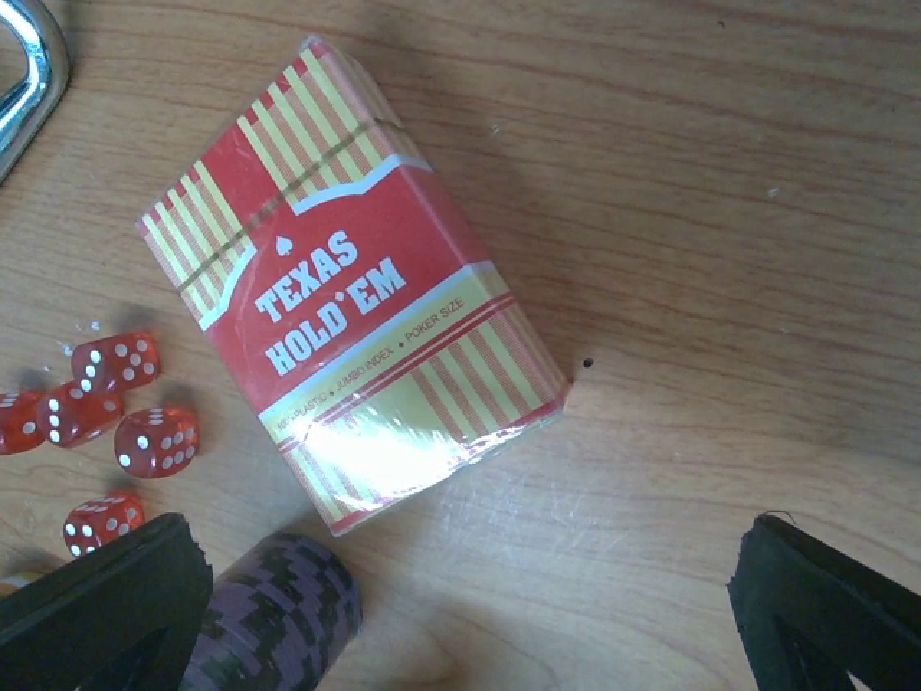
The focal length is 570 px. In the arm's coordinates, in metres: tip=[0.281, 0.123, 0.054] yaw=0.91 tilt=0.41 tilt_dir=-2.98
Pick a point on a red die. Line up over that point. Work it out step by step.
Red die: at (120, 363)
Where the gripper would land: (524, 453)
Error right in the picture ~ -0.111 m
Error up in the picture ~ 0.017 m
Picture right, in the arm's axes = (cos(yaw), sin(yaw)) = (cos(0.91), sin(0.91)) = (0.614, 0.790)
Picture up, in the arm's axes = (-sin(yaw), cos(yaw)) = (-0.790, 0.614)
Move = error right * picture right + error up * picture up = -0.111 * (0.614, 0.790) + 0.017 * (-0.790, 0.614) = (-0.082, -0.077) m
Target = tip + move = (0.281, 0.123) + (-0.082, -0.077) = (0.199, 0.046) m
Distance to move = sqrt((-0.082)**2 + (-0.077)**2) = 0.112 m
Lined up before the move (within 0.02 m)? 0.112 >= 0.02, so no
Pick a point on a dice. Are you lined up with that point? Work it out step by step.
Dice: at (159, 438)
Where the gripper would land: (524, 453)
Error right in the picture ~ -0.099 m
Error up in the picture ~ -0.003 m
Picture right, in the arm's axes = (cos(yaw), sin(yaw)) = (cos(0.91), sin(0.91)) = (0.614, 0.790)
Picture up, in the arm's axes = (-sin(yaw), cos(yaw)) = (-0.790, 0.614)
Move = error right * picture right + error up * picture up = -0.099 * (0.614, 0.790) + (-0.003) * (-0.790, 0.614) = (-0.058, -0.080) m
Target = tip + move = (0.281, 0.123) + (-0.058, -0.080) = (0.223, 0.043) m
Distance to move = sqrt((-0.058)**2 + (-0.080)**2) = 0.099 m
Lined up (within 0.02 m)? 0.099 >= 0.02, so no
